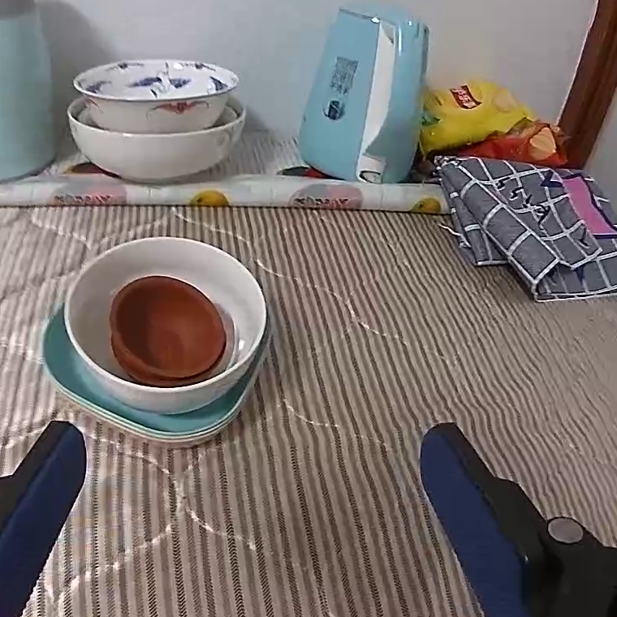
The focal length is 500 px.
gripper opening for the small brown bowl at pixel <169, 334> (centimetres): 7.1
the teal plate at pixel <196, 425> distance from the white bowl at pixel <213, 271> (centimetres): 10.2
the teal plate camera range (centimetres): 28.7
